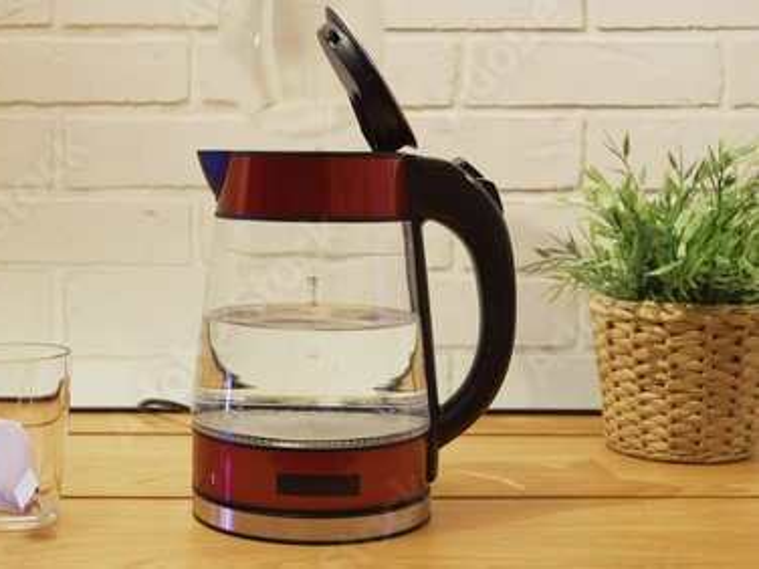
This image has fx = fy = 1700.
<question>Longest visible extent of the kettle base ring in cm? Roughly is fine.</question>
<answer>14 centimetres.</answer>
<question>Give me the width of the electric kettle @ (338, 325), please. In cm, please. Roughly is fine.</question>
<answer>19 centimetres.</answer>
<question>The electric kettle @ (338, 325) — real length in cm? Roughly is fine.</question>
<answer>30 centimetres.</answer>
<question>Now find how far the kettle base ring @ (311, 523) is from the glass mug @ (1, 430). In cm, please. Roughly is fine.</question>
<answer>20 centimetres.</answer>
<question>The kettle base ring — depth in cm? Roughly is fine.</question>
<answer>102 centimetres.</answer>
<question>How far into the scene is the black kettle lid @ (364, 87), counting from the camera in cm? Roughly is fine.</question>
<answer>101 centimetres.</answer>
